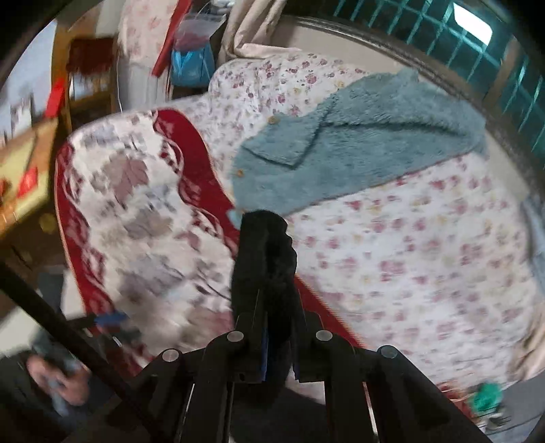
**Question:** The spot at x=218, y=126 is it farther from camera than the spot at x=407, y=168? Write 1 for yes and 0 for no.
**Answer:** 1

**Question:** distance between the spot at x=254, y=88 and the spot at x=407, y=168? Give it in centimeters. Use a full sentence.
**Answer:** The real-world distance between the spot at x=254, y=88 and the spot at x=407, y=168 is approximately 54 cm.

**Question:** Estimate the distance between the camera and the spot at x=412, y=328. Give it in centimeters. Use a full sentence.
**Answer:** The camera is separated from the spot at x=412, y=328 by 41 cm.

**Question:** Determine whether the spot at x=254, y=88 is positioned farther from the camera than the spot at x=424, y=97. Write 1 for yes and 0 for no.
**Answer:** 1

**Question:** Calculate the distance from the spot at x=325, y=226 to the spot at x=412, y=328. Give it in centimeters. Use a full sentence.
**Answer:** Measured in 3D, the distance from the spot at x=325, y=226 to the spot at x=412, y=328 is 35 cm.

**Question:** Checking: how far is the spot at x=354, y=120 from my camera right now? Give it in centimeters. Use a full sentence.
**Answer:** Relative to the camera, the spot at x=354, y=120 sits at a depth of 40 cm.

